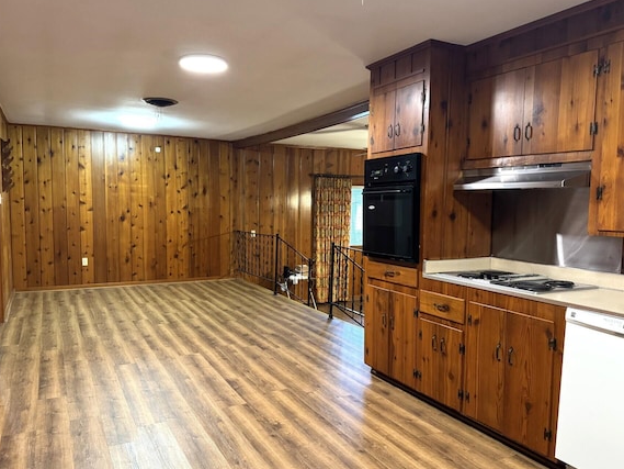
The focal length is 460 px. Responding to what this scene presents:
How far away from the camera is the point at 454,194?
3.23 meters

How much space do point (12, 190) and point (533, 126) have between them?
678cm

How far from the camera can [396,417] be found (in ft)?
9.63

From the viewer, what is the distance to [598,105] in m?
2.50

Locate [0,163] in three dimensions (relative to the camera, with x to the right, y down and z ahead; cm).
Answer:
(-356, -81, 513)

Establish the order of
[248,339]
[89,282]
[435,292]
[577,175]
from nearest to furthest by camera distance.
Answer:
[577,175] → [435,292] → [248,339] → [89,282]

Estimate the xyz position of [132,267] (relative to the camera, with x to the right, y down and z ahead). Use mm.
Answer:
(-2928, 537, 7348)

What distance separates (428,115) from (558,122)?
0.78 m

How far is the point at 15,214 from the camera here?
6.55 meters

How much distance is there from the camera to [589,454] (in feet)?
7.18

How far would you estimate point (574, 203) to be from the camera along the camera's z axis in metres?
2.88

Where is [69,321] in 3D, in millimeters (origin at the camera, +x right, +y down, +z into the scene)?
(-2751, 984, 5096)

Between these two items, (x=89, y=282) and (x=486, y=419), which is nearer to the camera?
(x=486, y=419)

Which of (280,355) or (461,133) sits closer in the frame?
(461,133)

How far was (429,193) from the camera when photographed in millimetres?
3121

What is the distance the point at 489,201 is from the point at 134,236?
5.77 meters

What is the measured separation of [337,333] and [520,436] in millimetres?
2482

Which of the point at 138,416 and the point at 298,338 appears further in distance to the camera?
the point at 298,338

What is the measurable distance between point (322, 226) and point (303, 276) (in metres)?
1.06

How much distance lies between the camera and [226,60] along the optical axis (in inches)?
137

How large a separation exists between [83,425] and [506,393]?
98.2 inches

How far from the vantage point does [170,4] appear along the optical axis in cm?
251

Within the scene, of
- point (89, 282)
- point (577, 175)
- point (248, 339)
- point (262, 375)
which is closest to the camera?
point (577, 175)
